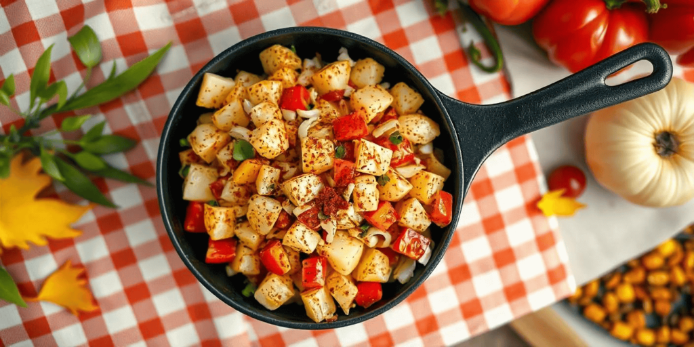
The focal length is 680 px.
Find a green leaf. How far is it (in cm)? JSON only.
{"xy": [118, 83], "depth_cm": 58.4}
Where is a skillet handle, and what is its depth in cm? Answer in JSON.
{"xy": [553, 104], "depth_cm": 49.8}
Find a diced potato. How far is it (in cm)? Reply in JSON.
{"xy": [342, 253], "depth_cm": 50.9}
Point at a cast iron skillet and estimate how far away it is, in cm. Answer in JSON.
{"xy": [444, 110], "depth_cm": 51.2}
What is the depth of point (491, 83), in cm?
62.4
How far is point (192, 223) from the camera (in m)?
0.546
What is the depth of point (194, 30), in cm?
60.0
